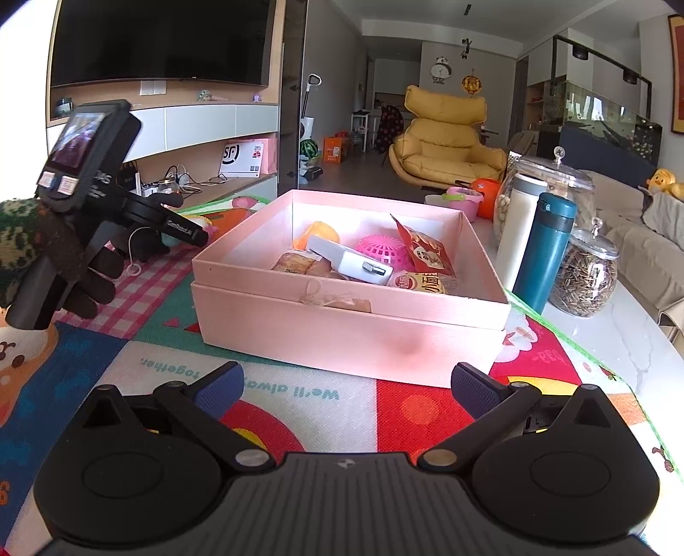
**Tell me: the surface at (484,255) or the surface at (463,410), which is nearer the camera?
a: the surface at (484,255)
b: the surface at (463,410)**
b

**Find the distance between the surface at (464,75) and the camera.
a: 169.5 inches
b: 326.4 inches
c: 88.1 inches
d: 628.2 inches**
a

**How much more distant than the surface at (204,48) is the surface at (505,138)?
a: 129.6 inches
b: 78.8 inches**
a

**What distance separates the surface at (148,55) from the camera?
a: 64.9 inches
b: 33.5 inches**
b

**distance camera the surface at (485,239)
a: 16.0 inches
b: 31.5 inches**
b

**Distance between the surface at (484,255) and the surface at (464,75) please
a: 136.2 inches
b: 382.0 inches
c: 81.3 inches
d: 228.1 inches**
d

